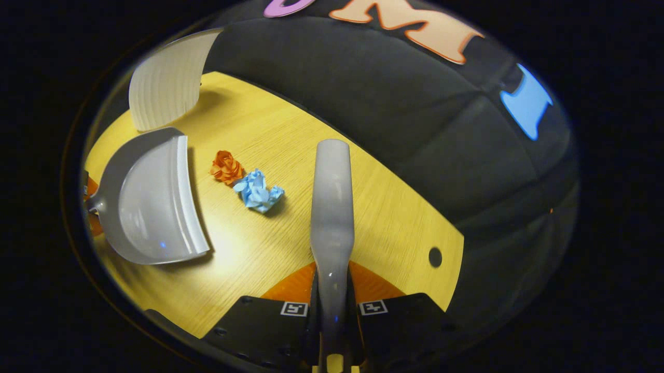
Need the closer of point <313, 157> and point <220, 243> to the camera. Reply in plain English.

From the camera's viewpoint, the closer of point <313, 157> and point <220, 243> is point <220, 243>.

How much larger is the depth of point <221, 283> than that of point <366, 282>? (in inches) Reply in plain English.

The camera's distance to point <221, 283> is greater than its distance to point <366, 282> by 1.5 in.

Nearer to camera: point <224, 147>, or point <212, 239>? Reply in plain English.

Of the two, point <224, 147> and point <212, 239>, the one nearest the camera is point <212, 239>.

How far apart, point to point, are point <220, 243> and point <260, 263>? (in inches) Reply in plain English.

The real-world distance between point <220, 243> and point <260, 263> is approximately 2.3 in.

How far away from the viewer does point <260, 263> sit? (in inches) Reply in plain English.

The camera is separated from point <260, 263> by 6.6 in.

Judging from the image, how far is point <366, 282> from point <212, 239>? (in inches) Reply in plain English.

distance from point <366, 282> to point <212, 239> is roughly 7.1 in

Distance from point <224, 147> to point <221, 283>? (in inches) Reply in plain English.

As the crow flies, point <221, 283> to point <224, 147> is 9.1 in.

